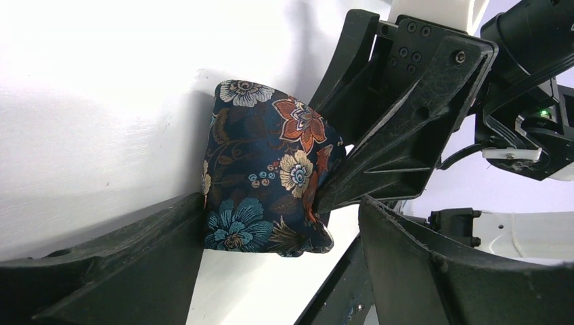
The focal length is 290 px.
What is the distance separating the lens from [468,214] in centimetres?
46.1

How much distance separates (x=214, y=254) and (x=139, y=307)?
8.2 cm

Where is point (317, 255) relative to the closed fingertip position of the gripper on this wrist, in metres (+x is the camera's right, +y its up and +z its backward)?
(0.031, -0.071, -0.136)

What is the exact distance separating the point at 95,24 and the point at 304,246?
0.118 metres

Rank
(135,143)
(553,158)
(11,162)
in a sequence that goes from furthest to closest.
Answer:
(553,158) > (135,143) > (11,162)

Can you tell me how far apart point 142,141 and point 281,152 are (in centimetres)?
5.9

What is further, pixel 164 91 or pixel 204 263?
pixel 204 263

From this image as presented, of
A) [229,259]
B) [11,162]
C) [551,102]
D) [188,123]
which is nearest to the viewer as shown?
[11,162]

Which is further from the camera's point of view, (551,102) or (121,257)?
(551,102)

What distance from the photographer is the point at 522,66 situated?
0.652ft

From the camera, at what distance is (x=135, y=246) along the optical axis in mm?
82

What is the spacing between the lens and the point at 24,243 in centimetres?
9.2

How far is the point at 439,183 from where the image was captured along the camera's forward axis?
775 mm

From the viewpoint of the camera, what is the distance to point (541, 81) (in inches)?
7.94

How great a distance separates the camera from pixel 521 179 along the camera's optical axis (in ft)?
2.207

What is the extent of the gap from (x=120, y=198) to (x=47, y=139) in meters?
0.033

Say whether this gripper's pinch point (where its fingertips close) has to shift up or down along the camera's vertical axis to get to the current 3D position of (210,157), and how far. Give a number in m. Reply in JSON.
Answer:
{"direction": "up", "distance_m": 0.020}

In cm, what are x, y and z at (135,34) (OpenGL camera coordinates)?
(-6.3, 5.4, -11.8)

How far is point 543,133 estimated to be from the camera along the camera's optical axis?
9.04 inches

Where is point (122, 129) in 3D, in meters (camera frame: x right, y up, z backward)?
(-0.067, 0.014, -0.116)

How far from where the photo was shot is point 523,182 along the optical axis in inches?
26.43

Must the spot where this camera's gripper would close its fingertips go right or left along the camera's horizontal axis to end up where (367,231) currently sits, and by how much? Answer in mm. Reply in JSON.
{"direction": "right", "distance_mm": 38}

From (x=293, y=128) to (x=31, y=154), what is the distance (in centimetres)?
9.3

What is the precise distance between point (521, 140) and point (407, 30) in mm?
142

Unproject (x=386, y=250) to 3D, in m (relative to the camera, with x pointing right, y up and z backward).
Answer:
(0.033, -0.029, -0.101)

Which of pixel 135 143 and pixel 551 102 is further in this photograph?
pixel 551 102

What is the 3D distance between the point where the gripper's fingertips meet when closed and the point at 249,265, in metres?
0.070
